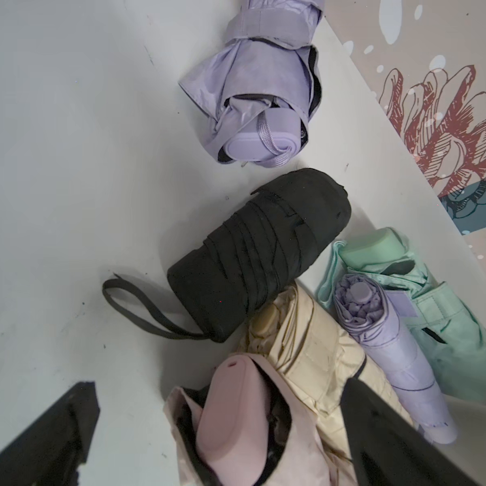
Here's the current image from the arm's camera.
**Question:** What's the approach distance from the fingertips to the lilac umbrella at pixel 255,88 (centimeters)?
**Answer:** About 14.7 cm

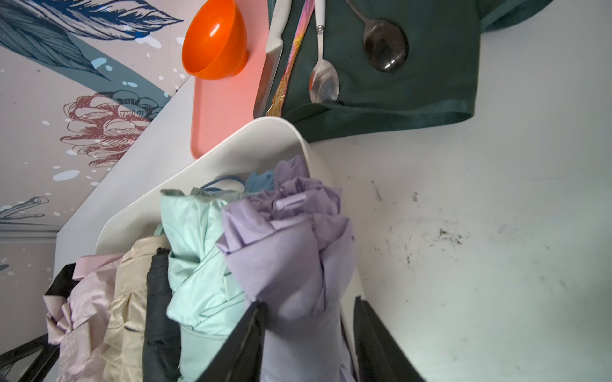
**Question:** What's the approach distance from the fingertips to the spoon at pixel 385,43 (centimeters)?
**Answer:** About 18.7 cm

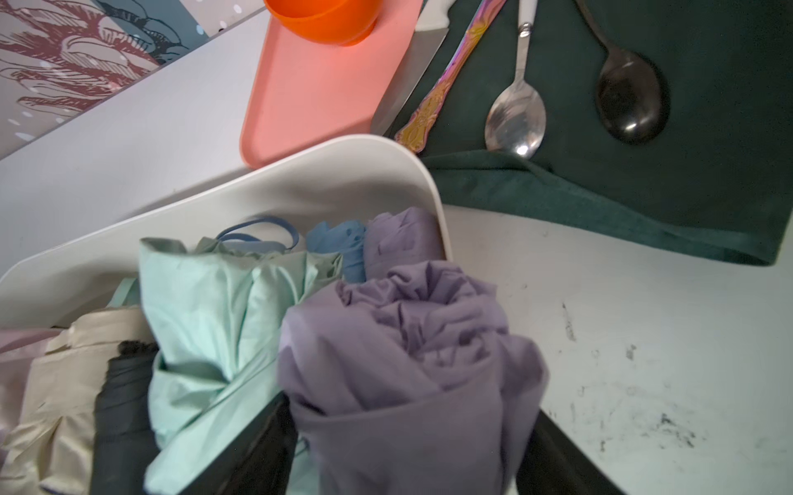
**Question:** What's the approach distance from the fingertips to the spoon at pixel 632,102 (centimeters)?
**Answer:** About 12.9 cm

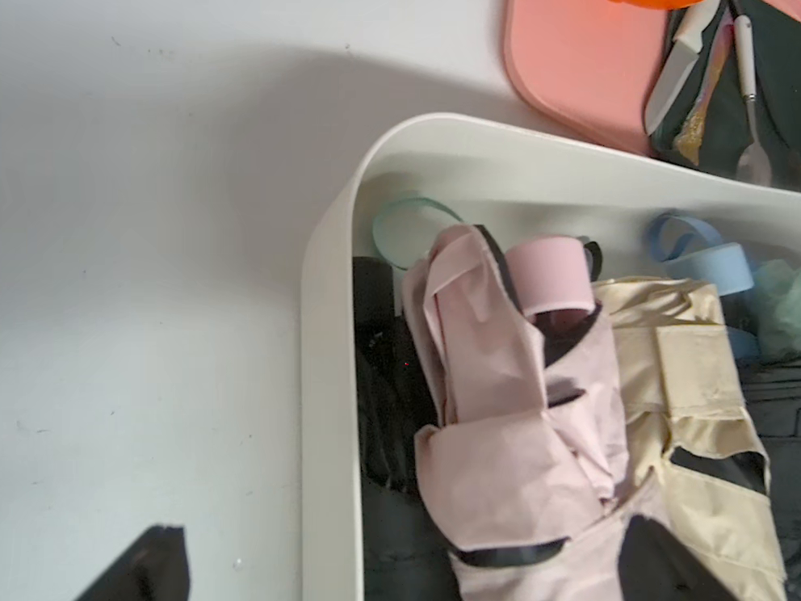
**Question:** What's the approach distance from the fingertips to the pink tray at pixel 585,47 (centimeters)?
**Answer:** About 33.6 cm

